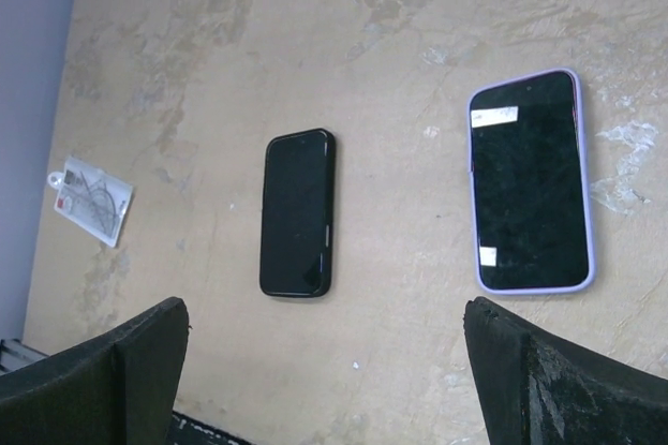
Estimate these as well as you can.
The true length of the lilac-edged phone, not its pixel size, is fifteen centimetres.
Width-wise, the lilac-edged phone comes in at seven centimetres.
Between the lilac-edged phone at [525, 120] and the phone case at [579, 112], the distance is three centimetres.
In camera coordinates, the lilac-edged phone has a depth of thirty-two centimetres.
